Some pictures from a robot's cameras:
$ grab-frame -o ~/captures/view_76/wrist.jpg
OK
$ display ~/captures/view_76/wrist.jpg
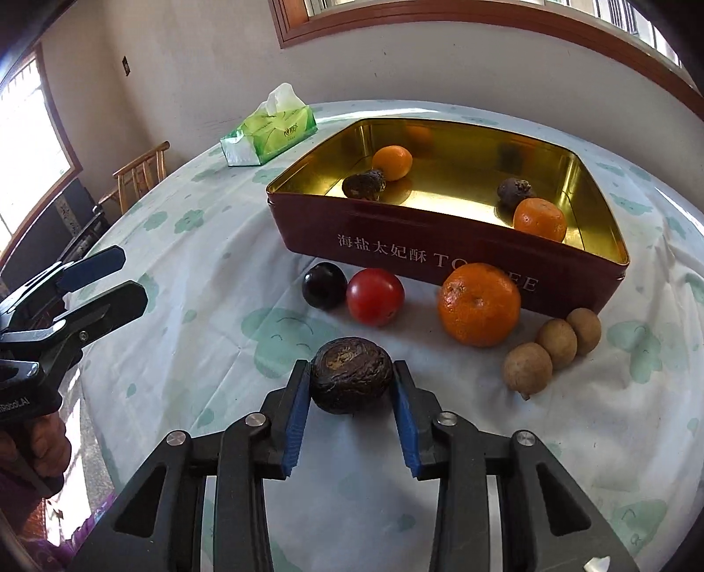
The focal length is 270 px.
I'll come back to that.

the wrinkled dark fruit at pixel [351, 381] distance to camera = 103mm.
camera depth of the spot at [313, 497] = 96mm.
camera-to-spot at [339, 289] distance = 152mm.
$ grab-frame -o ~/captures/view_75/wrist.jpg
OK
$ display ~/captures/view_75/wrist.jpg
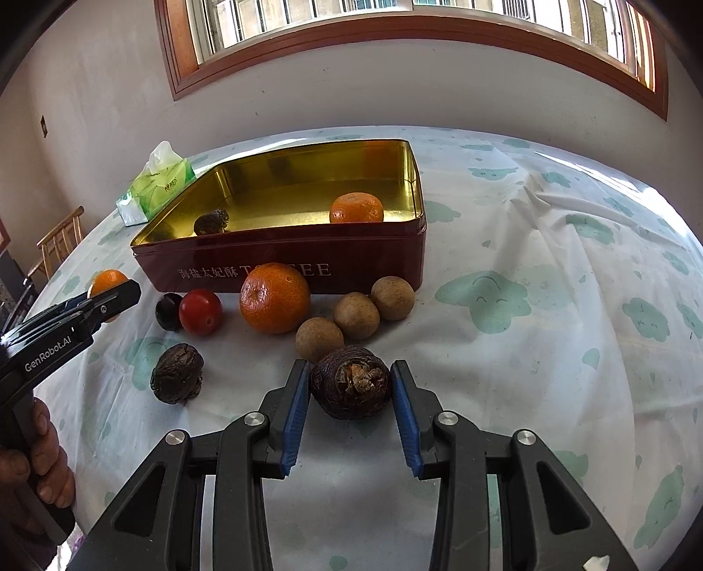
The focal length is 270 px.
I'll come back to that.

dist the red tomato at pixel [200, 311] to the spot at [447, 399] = 147mm.
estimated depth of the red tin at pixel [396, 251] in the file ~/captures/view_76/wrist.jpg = 152mm.
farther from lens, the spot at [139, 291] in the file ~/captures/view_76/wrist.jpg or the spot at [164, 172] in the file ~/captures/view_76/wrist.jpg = The spot at [164, 172] in the file ~/captures/view_76/wrist.jpg.
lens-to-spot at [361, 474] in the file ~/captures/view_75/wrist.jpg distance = 98mm.
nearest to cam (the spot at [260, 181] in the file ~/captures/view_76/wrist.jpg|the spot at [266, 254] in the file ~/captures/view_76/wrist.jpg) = The spot at [266, 254] in the file ~/captures/view_76/wrist.jpg.
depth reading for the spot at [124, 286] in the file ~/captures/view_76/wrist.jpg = 93mm.
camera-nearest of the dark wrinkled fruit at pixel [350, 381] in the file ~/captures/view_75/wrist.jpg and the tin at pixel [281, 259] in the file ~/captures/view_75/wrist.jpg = The dark wrinkled fruit.
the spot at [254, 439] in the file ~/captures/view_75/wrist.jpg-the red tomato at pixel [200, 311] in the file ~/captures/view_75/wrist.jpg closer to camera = The spot at [254, 439] in the file ~/captures/view_75/wrist.jpg.
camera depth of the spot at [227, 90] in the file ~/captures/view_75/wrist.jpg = 563mm.
